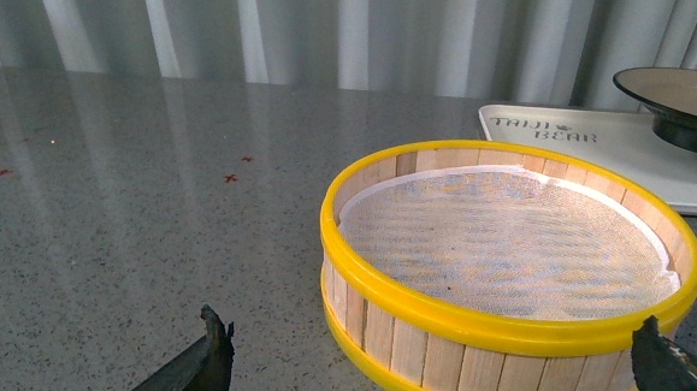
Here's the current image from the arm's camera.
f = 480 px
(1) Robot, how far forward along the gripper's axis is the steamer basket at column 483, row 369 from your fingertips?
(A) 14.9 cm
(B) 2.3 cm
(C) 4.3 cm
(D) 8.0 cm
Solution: D
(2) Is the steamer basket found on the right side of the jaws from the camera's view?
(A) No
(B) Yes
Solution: B
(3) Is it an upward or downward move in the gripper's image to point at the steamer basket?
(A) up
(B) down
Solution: B
